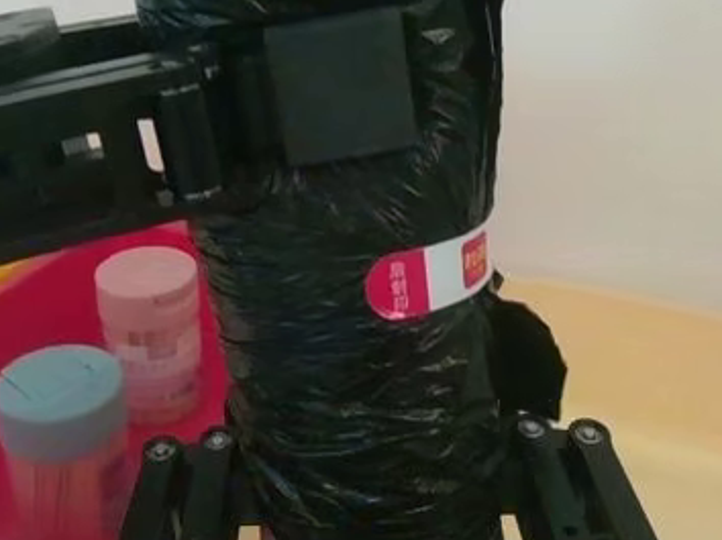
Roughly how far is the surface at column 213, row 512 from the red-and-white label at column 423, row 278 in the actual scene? About 2.1 in.
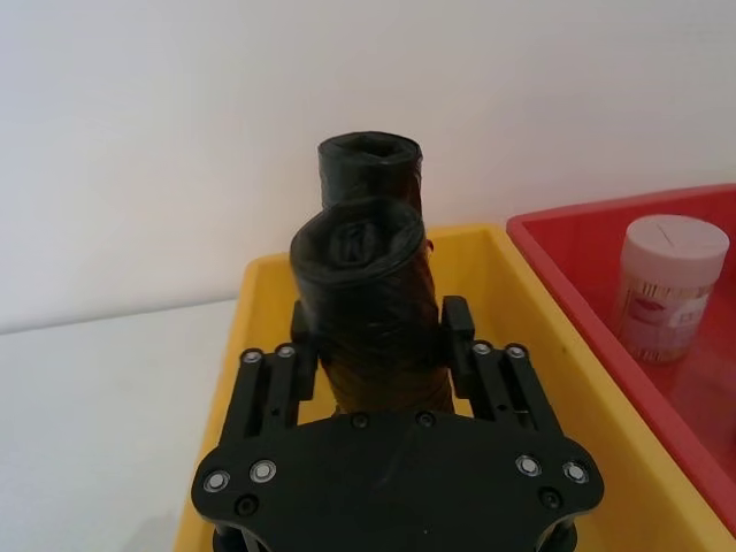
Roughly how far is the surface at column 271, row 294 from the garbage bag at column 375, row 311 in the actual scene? About 8.6 in.
